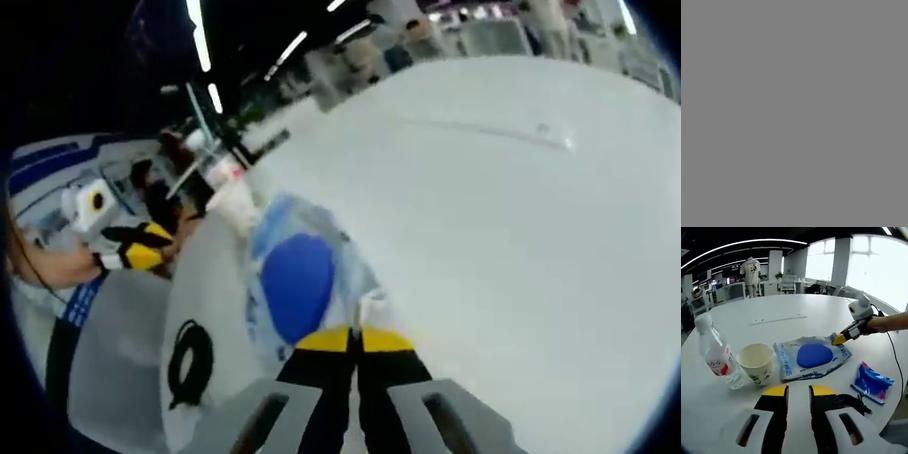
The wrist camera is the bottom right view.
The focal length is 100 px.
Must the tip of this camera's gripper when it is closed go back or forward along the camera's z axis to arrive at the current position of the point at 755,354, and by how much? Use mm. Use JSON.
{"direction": "forward", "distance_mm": 61}

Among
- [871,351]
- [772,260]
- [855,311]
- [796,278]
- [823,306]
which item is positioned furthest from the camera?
[772,260]

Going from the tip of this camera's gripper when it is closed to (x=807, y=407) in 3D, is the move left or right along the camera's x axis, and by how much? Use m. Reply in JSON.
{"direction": "right", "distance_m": 0.026}

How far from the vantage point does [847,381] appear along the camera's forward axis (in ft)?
0.721

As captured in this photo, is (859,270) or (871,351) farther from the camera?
(859,270)

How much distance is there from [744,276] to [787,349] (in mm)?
2588

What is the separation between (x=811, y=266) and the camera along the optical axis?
3.098m

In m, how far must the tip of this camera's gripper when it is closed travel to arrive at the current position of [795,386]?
0.102

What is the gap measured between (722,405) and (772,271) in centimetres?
559.2

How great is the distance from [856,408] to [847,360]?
0.161 meters

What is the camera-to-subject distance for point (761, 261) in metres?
3.958

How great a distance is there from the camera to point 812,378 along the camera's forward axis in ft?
0.753

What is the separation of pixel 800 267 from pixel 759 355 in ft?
15.897

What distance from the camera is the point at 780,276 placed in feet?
9.411

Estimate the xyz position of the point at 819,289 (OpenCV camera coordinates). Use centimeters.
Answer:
(63.1, -129.7, 223.5)

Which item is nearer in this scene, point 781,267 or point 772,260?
point 772,260

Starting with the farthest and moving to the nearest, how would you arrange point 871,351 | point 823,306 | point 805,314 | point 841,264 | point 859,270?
point 841,264 > point 859,270 > point 823,306 > point 805,314 > point 871,351

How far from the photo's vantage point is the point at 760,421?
4.7cm

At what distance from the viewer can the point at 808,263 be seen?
3183 millimetres

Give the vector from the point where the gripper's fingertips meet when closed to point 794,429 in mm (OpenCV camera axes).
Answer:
(0, 110, 9)

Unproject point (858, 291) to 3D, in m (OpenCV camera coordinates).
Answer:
(1.553, -1.211, 1.863)

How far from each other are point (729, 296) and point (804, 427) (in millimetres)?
2272

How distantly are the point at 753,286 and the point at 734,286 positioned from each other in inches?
30.04

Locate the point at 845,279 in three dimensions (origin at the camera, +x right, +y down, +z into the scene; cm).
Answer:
(135.7, -166.5, 207.4)

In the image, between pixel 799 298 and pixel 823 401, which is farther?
pixel 799 298

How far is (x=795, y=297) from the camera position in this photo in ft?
2.919

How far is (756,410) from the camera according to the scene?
60mm
